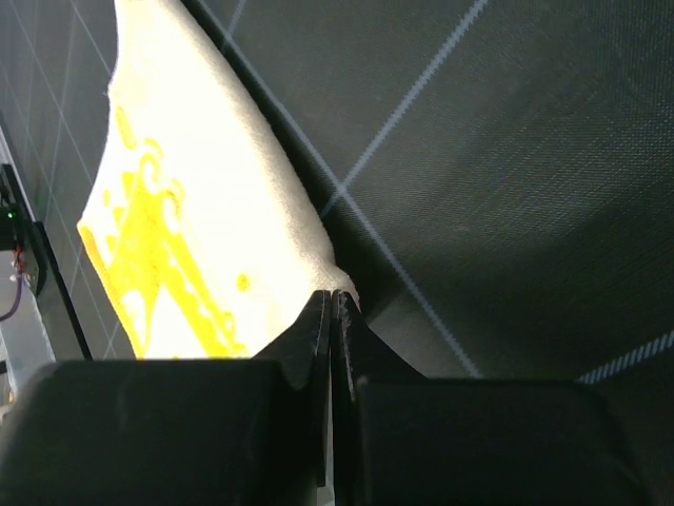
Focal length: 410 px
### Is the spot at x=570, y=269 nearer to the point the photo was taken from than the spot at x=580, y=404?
No.

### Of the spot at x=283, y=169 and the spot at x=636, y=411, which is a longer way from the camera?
spot at x=283, y=169

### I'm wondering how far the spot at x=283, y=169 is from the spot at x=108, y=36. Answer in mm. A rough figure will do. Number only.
229

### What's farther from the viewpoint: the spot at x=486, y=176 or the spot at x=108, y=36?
spot at x=108, y=36

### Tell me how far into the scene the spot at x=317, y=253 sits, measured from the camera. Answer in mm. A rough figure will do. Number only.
168

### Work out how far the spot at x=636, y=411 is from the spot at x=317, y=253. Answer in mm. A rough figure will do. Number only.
114

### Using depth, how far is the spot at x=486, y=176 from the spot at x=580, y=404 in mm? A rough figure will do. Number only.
106

